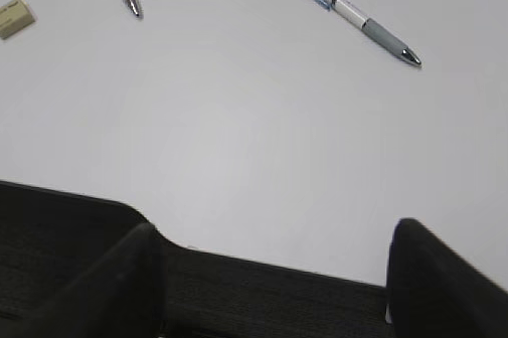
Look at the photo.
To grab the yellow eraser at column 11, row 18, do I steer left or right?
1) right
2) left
2
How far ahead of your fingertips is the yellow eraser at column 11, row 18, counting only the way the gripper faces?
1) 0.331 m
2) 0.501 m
1
